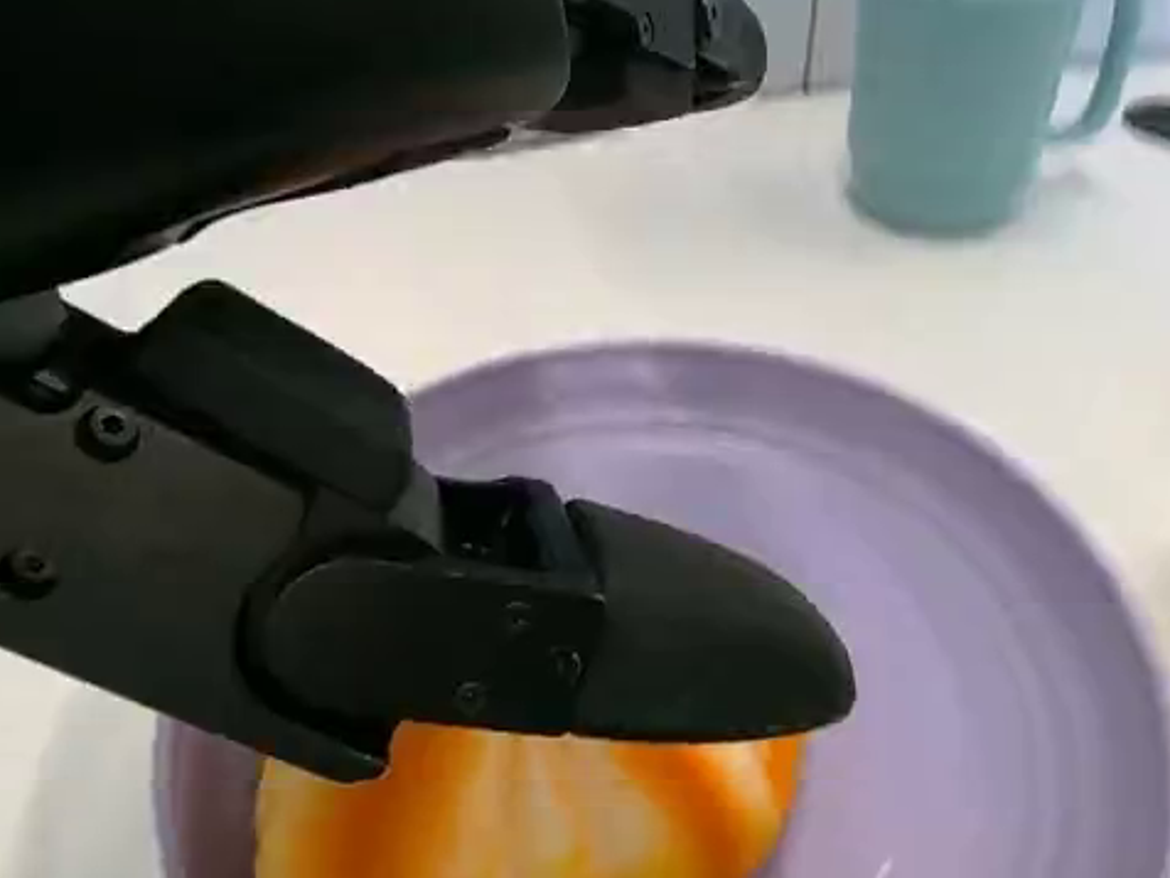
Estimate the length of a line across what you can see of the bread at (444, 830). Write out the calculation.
Actual span: about 8.9 cm
Edge pixels: (256, 830), (782, 830)
Span in the image = 782 - 256 = 526 px
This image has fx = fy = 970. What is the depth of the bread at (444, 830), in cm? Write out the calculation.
Distance = focal length * actual span / span in the image = 970 * 8.9 / 526 = 16.4 cm
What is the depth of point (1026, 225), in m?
0.375
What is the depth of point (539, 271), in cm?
36.1
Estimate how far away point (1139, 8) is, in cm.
34.3
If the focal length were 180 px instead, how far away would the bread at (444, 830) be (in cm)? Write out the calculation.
Distance = focal length * actual span / span in the image = 180 * 8.9 / 526 = 3.0 cm
